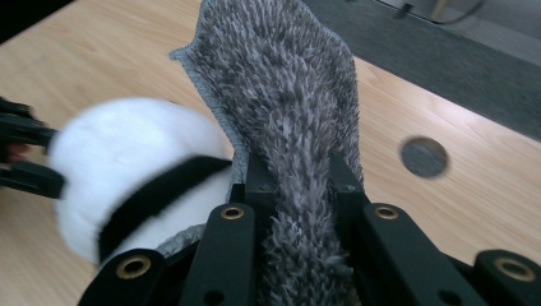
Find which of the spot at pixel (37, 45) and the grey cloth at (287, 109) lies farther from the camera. spot at pixel (37, 45)
